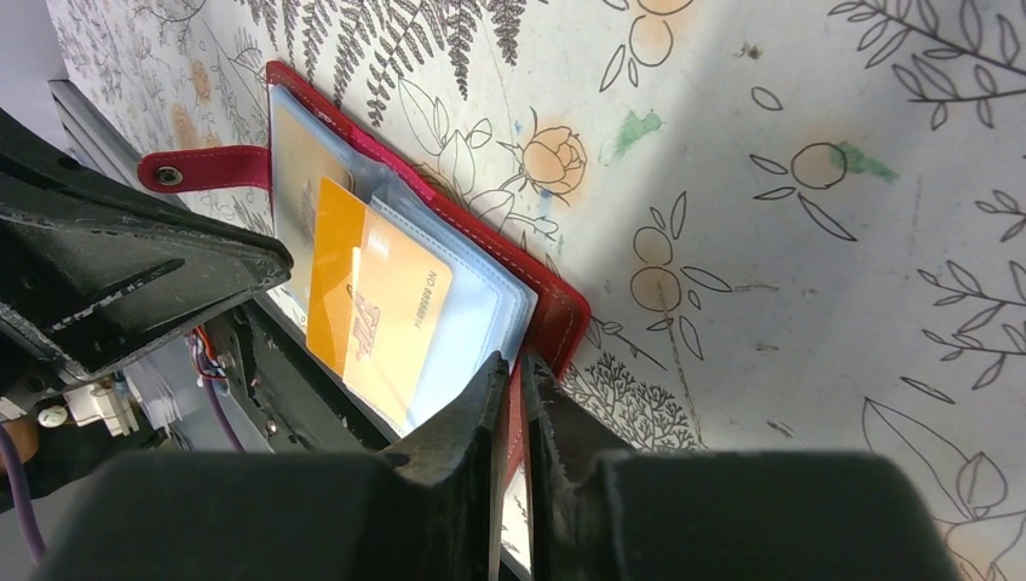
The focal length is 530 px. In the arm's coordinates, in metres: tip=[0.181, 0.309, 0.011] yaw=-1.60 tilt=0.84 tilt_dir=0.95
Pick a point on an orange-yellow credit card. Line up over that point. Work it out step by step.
Orange-yellow credit card: at (379, 281)
Where the gripper would land: (517, 359)
Error right in the image: about -0.053 m
Error up in the image: about 0.012 m
Image right, in the arm's axes = (cos(yaw), sin(yaw)) = (cos(-1.60), sin(-1.60)) = (-0.029, -1.000)
Image up, in the arm's axes = (-sin(yaw), cos(yaw)) = (1.000, -0.029)
Move = error right * image right + error up * image up = -0.053 * (-0.029, -1.000) + 0.012 * (1.000, -0.029) = (0.014, 0.053) m
Goal = tip + move = (0.181, 0.309) + (0.014, 0.053) = (0.195, 0.362) m
Distance to move = sqrt(0.014^2 + 0.053^2) = 0.055 m
Already lined up (within 0.02 m)? 0.055 >= 0.02, so no
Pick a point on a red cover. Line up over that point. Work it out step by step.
Red cover: at (223, 166)
Where the gripper would land: (517, 359)
Error right in the image: about -0.150 m
Error up in the image: about 0.038 m
Image right, in the arm's axes = (cos(yaw), sin(yaw)) = (cos(-1.60), sin(-1.60)) = (-0.029, -1.000)
Image up, in the arm's axes = (-sin(yaw), cos(yaw)) = (1.000, -0.029)
Move = error right * image right + error up * image up = -0.150 * (-0.029, -1.000) + 0.038 * (1.000, -0.029) = (0.042, 0.149) m
Goal = tip + move = (0.181, 0.309) + (0.042, 0.149) = (0.223, 0.458) m
Distance to move = sqrt(0.042^2 + 0.149^2) = 0.155 m
Already lined up (within 0.02 m)? 0.155 >= 0.02, so no
